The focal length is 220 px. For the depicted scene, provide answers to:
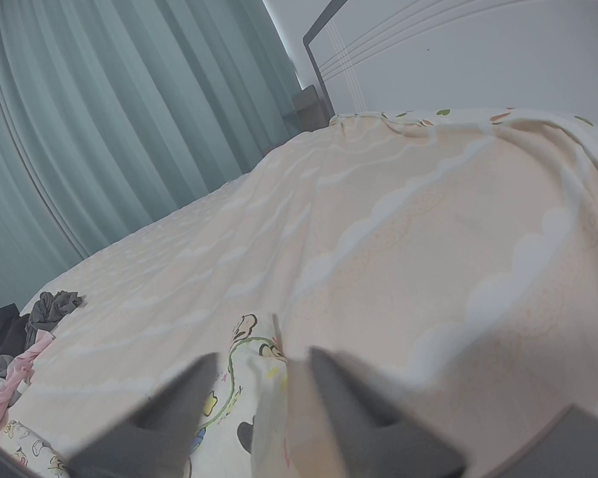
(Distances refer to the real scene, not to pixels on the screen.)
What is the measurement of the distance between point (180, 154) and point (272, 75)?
68.5 cm

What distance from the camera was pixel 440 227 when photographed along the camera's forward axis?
104mm

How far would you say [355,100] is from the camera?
0.681 meters

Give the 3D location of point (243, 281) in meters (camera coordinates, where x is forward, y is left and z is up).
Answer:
(0.232, 0.059, -0.047)

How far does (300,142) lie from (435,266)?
0.412 meters

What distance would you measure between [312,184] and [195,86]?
115.7cm

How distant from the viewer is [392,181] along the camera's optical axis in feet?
0.477

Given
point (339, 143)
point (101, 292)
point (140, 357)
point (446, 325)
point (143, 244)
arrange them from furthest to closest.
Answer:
point (143, 244) → point (101, 292) → point (339, 143) → point (140, 357) → point (446, 325)

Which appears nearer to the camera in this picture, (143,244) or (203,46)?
(143,244)

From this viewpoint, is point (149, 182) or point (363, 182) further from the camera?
point (149, 182)

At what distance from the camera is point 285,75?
108.1 cm

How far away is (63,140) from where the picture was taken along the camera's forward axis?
0.759 metres

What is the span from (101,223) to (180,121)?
801mm

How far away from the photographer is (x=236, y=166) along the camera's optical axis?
3.903ft

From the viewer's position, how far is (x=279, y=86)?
1.116 m

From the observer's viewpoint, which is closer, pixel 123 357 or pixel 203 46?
pixel 123 357

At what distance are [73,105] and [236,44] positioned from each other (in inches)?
39.09

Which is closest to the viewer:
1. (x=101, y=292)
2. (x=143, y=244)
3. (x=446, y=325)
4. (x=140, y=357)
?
(x=446, y=325)

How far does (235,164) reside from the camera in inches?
46.62

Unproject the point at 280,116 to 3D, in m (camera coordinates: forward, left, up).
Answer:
(1.194, 0.089, 0.713)

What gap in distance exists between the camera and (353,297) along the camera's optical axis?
115 mm

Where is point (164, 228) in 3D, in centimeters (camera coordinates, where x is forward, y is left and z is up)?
(68.8, 46.7, 3.7)

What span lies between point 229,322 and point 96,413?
0.192 m
